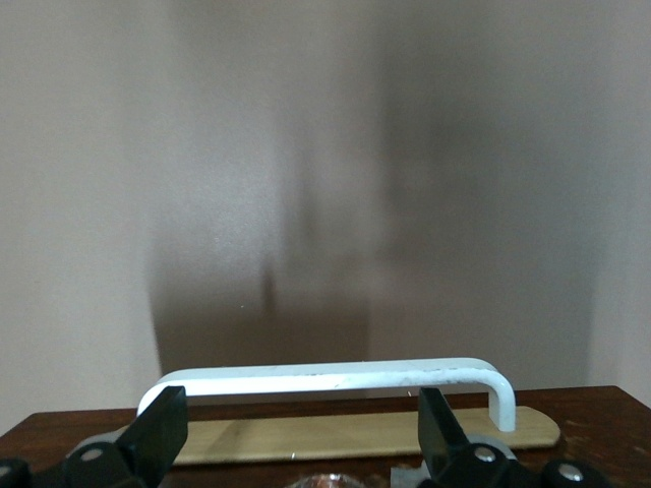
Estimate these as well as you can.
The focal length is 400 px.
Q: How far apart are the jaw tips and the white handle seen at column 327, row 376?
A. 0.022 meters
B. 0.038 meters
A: A
